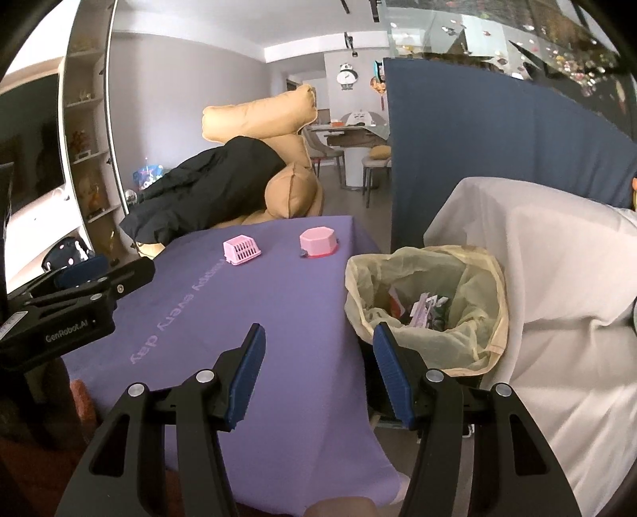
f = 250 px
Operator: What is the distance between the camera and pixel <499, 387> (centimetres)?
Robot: The camera sees pixel <499, 387> at a depth of 6.1 cm.
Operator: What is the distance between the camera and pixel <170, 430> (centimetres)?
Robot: The camera sees pixel <170, 430> at a depth of 16.9 cm.
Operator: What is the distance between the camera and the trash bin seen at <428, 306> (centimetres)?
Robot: The camera sees the trash bin seen at <428, 306> at a depth of 37.3 cm.
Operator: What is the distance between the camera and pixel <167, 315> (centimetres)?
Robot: The camera sees pixel <167, 315> at a depth of 33.6 cm.
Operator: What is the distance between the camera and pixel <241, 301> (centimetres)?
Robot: The camera sees pixel <241, 301> at a depth of 35.0 cm.
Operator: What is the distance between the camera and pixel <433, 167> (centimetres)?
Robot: The camera sees pixel <433, 167> at a depth of 47.0 cm.
